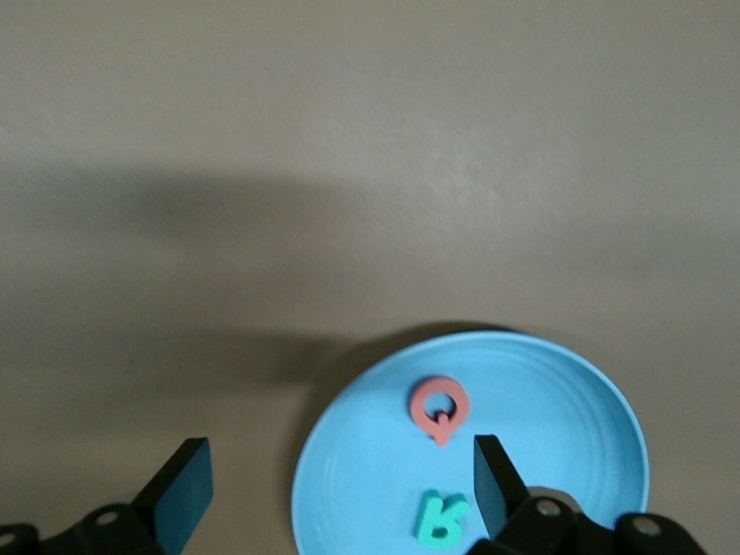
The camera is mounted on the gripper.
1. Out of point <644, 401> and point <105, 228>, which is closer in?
Point <105, 228>
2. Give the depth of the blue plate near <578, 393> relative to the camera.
9.8 inches
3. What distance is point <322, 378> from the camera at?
9.7 inches
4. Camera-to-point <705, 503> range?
11.1 inches
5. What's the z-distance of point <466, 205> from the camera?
9.3 inches
